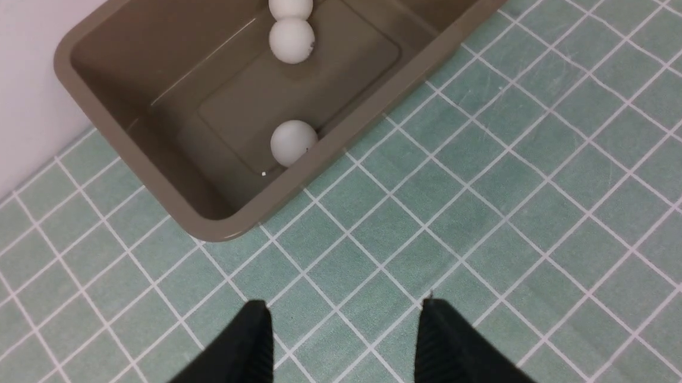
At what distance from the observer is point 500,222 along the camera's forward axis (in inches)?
16.35

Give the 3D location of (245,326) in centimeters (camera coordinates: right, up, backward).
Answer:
(-1.8, -2.5, -9.9)

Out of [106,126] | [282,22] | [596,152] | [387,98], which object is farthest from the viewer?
[282,22]

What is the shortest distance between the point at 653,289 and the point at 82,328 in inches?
17.00

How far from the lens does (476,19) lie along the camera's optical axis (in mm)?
380

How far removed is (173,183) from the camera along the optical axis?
367 mm

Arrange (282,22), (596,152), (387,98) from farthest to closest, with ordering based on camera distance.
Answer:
(282,22) → (596,152) → (387,98)

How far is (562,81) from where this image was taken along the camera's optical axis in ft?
1.490

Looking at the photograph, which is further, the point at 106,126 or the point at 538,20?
the point at 538,20

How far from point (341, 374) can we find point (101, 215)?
24.7 centimetres

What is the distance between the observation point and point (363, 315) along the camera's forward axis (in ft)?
1.319

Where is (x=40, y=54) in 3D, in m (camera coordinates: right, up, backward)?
(-0.234, 0.107, -0.419)

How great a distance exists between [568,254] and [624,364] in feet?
0.270

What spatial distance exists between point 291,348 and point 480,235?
0.167 meters

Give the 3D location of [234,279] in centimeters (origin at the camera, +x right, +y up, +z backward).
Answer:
(-8.5, -7.0, -42.5)

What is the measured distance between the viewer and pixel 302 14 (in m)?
0.476

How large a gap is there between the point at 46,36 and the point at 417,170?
307 millimetres

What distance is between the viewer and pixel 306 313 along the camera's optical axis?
0.408 m

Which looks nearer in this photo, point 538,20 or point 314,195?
point 314,195

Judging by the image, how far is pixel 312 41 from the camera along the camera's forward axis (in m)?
0.473

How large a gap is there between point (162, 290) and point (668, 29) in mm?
472

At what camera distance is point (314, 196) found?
0.442 m

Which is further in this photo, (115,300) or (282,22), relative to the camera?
(282,22)
